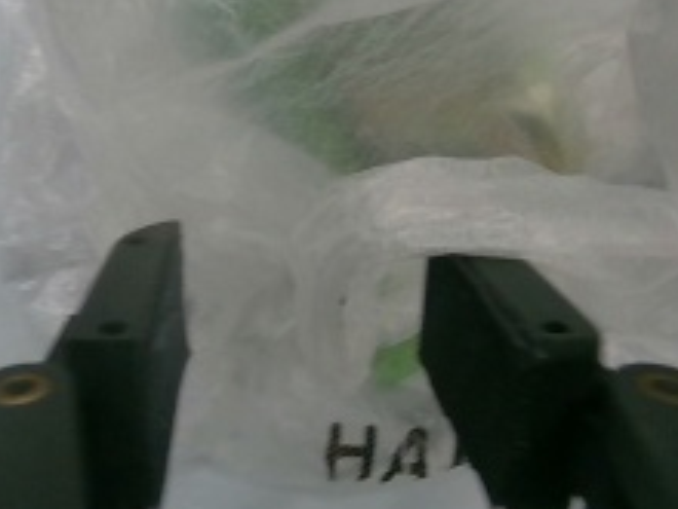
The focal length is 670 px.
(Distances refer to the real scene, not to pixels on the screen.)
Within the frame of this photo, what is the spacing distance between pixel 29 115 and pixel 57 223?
0.119ft

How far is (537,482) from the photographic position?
0.08 metres

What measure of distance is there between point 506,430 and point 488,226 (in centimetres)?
3.0

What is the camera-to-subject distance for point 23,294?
164 mm

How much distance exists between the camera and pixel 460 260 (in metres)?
0.09

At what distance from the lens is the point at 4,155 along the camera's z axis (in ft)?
0.57

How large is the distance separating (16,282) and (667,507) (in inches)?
6.01

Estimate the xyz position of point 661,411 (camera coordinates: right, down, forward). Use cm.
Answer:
(3.1, 1.5, 7.1)

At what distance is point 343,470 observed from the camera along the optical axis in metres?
0.17

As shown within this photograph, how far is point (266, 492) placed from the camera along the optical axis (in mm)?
168

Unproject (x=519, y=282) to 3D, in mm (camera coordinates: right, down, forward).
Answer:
(22, 3, 87)

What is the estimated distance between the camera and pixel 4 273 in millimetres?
164

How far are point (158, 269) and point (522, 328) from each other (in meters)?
0.04

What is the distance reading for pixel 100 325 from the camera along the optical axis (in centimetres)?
7.3
